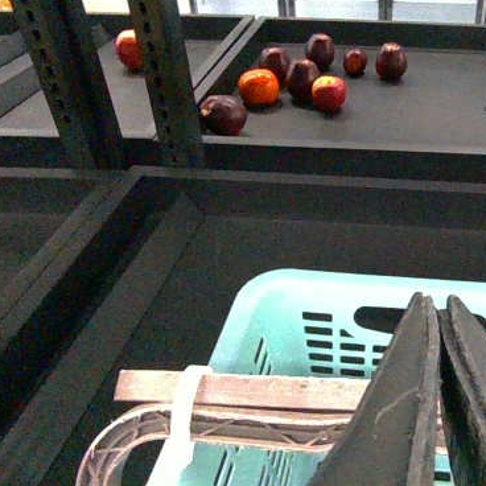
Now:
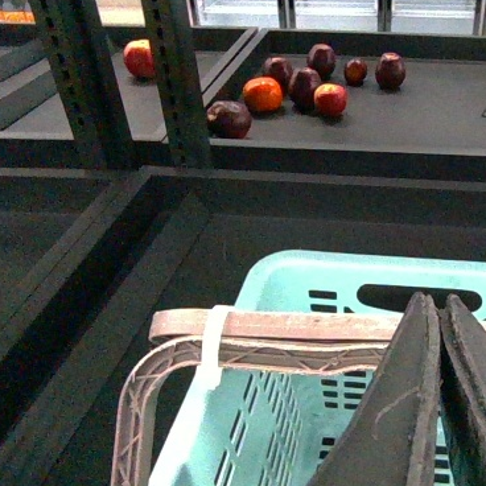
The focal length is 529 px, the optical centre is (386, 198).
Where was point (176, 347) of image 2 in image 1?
[141, 418]
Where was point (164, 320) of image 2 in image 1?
[129, 382]
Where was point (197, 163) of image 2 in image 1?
[189, 162]
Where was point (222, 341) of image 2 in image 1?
[194, 411]
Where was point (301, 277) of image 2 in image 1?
[295, 299]
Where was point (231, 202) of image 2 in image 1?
[225, 204]
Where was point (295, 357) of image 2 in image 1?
[278, 430]
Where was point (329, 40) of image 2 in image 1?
[328, 29]
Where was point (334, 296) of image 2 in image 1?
[330, 318]
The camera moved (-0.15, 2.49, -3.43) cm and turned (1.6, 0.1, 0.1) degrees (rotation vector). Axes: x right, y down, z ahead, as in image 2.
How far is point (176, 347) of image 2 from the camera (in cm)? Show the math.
In image 1: (141, 418)
Lens distortion: small
Corrected for the turn = (141, 418) rotated by (-1.6, -0.1, -0.1) degrees = (137, 436)
Shift in y = 436 - 347 = 89 px
Pixels from centre = 436 - 198 = 238 px
Depth = (focal length * move down - pixels from centre * move ahead) / shift = (529 * 2.49 - 238 * (-3.43)) / 89 = (1317.21 - (-816.34)) / 89 = 2133.55 / 89 = 24.0 cm
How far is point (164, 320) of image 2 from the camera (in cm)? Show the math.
In image 1: (129, 382)
Lens distortion: small
Corrected for the turn = (129, 382) rotated by (-1.6, -0.1, -0.1) degrees = (126, 399)
Shift in y = 399 - 320 = 79 px
Pixels from centre = 399 - 198 = 201 px
Depth = (focal length * move down - pixels from centre * move ahead) / shift = (529 * 2.49 - 201 * (-3.43)) / 79 = (1317.21 - (-689.43)) / 79 = 2006.64 / 79 = 25.4 cm
